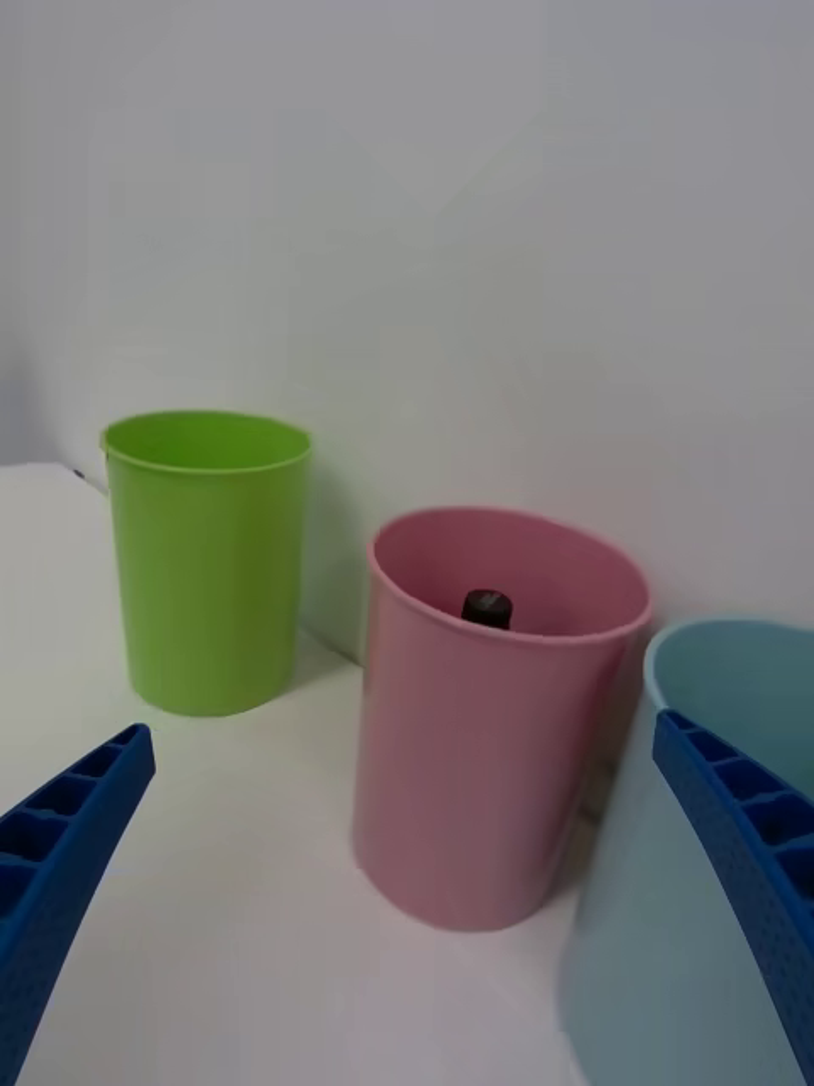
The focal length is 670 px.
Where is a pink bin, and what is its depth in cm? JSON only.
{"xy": [482, 747], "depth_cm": 34.6}
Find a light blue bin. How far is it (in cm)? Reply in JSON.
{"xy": [680, 952], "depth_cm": 27.6}
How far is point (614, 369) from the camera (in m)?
0.410
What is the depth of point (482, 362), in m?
0.472
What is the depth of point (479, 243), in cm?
44.7
